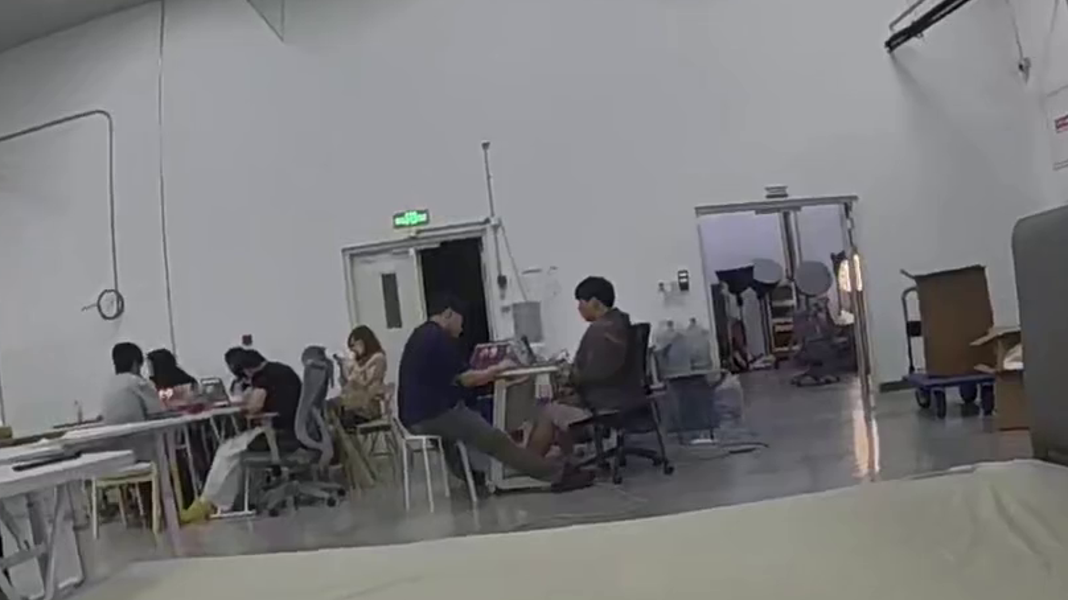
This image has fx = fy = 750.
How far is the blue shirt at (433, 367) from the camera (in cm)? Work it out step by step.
Physical span ≈ 54.8 cm
Opposite edges: (433, 320), (433, 416)
Span in the image = 416 - 320 = 96 px
Distance from the camera = focal length × physical span / span in the image = 750 × 54.8 / 96 = 428.1 cm
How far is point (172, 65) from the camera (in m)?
6.731
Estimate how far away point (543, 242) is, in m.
7.121
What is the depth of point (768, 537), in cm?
118.2
